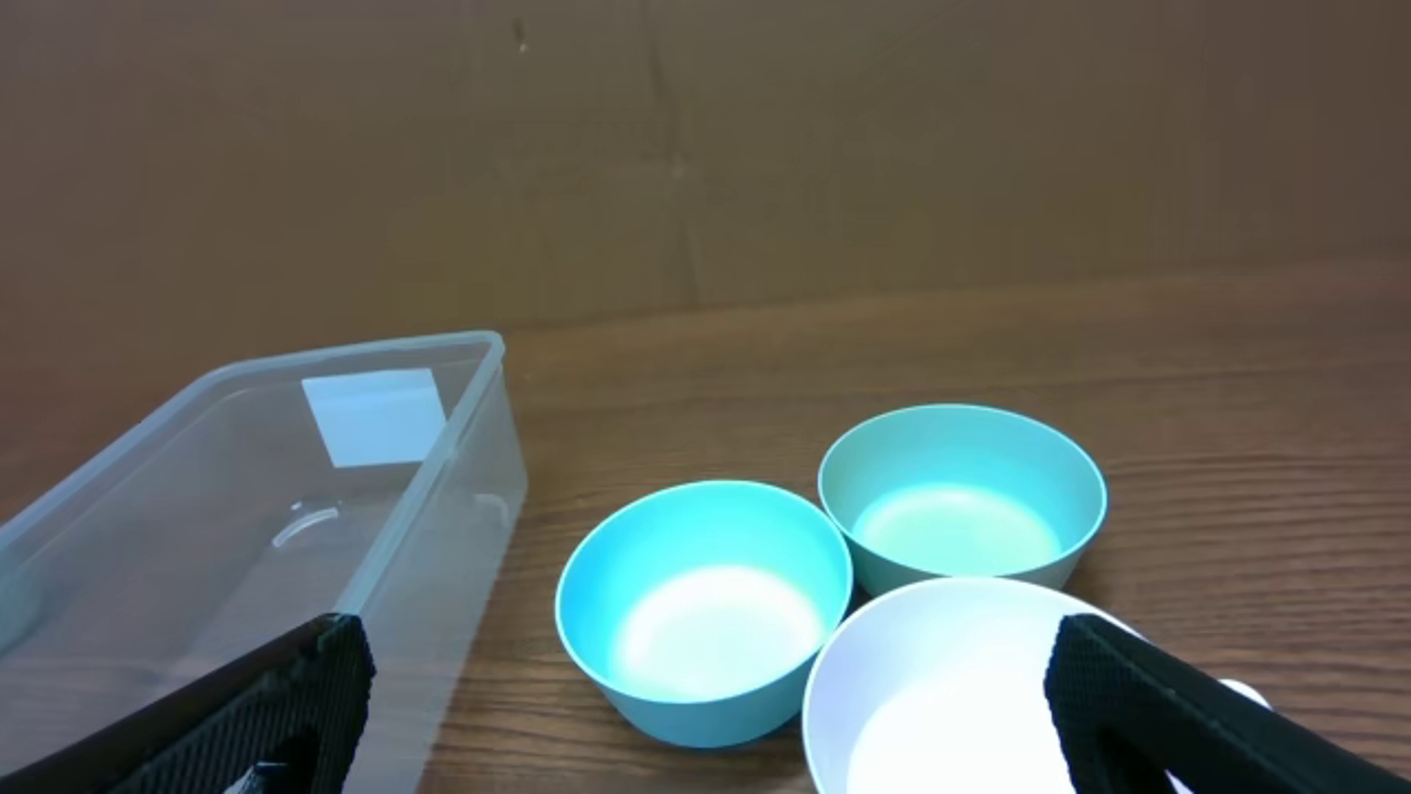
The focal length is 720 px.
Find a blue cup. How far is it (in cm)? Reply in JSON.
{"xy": [708, 576], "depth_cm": 34.2}
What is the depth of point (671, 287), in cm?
63.1
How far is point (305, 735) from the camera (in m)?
0.08
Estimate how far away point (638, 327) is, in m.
0.63
